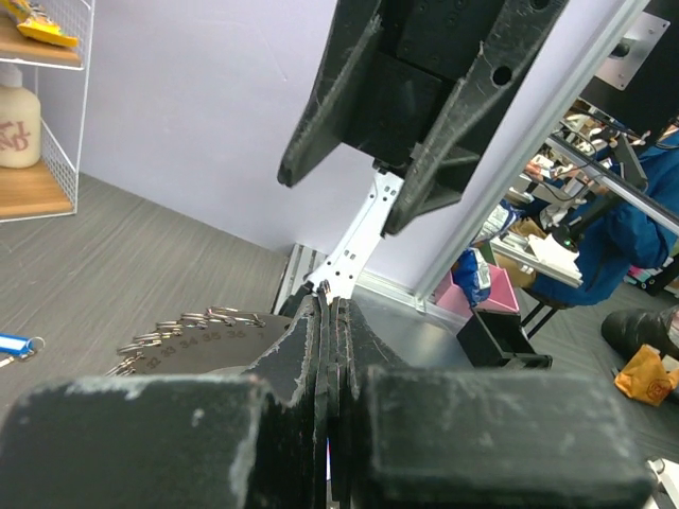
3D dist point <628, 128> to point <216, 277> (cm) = 77.6
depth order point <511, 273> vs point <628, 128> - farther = point <511, 273>
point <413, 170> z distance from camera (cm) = 15.7
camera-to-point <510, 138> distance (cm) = 72.1
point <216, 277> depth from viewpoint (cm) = 71.7
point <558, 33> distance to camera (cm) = 62.6
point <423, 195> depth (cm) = 16.3
